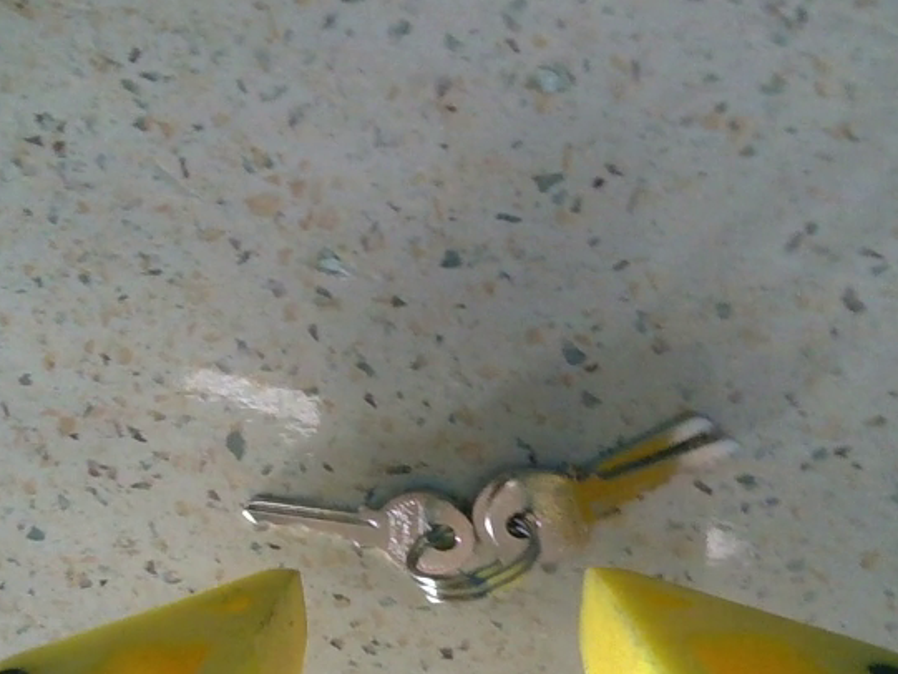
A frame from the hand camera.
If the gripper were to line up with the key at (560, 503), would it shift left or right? Right.
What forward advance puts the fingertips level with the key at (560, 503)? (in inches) 0.6 in.
